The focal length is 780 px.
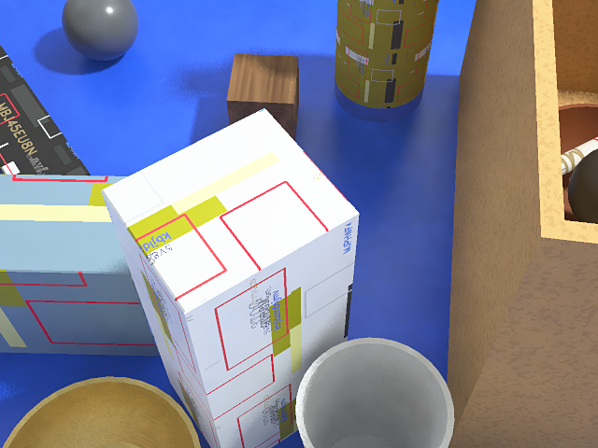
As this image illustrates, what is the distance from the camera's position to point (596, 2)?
522 millimetres

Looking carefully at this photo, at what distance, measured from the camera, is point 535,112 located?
286 mm

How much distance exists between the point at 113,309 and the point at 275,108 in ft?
0.612

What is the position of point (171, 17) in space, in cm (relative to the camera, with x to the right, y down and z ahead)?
(-10.6, -17.2, 64.5)

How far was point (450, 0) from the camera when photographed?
0.654 metres

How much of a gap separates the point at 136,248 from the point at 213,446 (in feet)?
0.552

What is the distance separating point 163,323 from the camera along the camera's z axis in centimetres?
34.3

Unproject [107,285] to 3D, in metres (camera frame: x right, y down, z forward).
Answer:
(-0.098, 0.032, 0.400)

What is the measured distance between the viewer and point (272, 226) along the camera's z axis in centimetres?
29.4

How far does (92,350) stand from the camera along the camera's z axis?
466 millimetres

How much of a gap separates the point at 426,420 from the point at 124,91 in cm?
35.3

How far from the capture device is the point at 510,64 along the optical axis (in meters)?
0.358

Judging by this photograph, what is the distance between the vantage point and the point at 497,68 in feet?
1.311

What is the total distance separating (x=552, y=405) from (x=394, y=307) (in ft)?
0.474

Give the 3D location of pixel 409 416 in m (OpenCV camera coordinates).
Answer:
(0.056, 0.098, 0.397)

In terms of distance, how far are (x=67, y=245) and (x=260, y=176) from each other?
142mm

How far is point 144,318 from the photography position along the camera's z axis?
1.411ft
